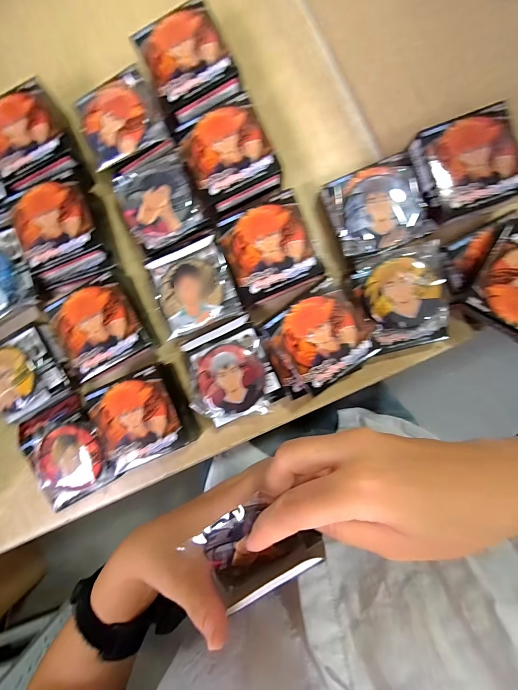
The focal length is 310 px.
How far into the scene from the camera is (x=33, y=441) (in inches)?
10.59

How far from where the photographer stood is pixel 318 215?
0.278 meters

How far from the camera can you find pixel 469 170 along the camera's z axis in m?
0.232

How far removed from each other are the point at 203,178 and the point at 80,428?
22.7cm

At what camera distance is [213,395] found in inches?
9.82

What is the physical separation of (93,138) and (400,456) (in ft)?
1.086

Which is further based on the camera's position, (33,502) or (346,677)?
(33,502)

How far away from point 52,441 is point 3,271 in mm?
154

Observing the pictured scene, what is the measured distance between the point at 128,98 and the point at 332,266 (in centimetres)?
22.3

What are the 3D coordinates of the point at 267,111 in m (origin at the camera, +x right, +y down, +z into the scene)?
(0.008, -0.212, 0.283)

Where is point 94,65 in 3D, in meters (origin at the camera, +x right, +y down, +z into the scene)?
(-0.158, -0.269, 0.300)

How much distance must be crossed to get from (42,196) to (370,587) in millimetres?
390

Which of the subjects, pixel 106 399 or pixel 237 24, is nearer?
pixel 106 399

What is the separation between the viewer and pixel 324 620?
205 millimetres

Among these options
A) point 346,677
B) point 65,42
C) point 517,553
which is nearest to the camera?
point 346,677

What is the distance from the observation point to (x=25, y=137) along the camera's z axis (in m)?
0.255

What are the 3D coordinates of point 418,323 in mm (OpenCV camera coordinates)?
(126, -17, 246)

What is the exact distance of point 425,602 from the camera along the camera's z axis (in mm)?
197

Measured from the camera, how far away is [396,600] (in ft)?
0.676

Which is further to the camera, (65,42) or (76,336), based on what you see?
(65,42)

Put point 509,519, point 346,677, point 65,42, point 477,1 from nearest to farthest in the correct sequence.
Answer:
point 509,519 → point 346,677 → point 477,1 → point 65,42

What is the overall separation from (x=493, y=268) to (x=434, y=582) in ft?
0.732

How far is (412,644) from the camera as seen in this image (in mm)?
183
